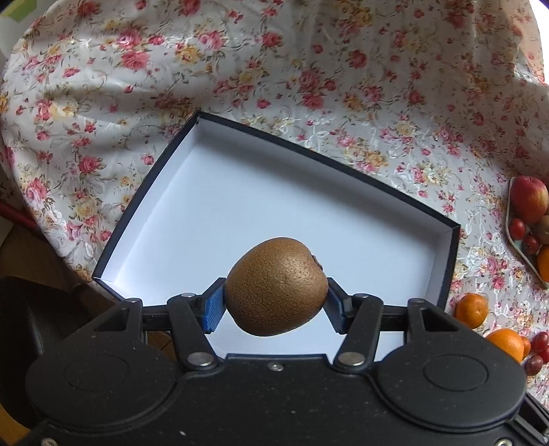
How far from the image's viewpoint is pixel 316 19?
0.242 m

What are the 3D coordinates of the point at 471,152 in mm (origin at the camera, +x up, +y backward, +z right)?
(118, -324, 322)

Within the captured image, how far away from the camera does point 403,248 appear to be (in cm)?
25.8

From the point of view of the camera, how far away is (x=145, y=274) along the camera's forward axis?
0.785ft

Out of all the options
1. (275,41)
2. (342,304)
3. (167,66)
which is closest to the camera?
(342,304)

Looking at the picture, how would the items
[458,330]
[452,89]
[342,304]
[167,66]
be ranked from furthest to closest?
1. [452,89]
2. [167,66]
3. [342,304]
4. [458,330]

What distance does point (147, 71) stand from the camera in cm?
20.2

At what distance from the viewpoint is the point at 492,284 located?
25.1cm

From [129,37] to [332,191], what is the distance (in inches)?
11.17

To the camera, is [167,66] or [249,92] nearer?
[167,66]

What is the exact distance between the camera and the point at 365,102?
12.48 inches

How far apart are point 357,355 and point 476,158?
0.430 metres

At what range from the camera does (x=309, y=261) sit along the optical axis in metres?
0.120

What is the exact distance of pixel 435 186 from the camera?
11.63 inches

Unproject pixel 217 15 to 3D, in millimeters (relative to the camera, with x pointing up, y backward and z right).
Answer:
(230, -208, -66)

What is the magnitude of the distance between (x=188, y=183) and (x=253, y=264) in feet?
0.630

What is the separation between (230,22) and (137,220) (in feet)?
0.797

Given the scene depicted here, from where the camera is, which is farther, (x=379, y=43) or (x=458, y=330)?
(x=379, y=43)

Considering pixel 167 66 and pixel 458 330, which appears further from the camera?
pixel 167 66

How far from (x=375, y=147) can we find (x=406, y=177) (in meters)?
0.058

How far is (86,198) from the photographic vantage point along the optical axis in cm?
24.3

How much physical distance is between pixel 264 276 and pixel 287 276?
1.1cm

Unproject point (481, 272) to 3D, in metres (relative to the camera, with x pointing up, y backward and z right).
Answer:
(-0.066, -0.257, 0.272)
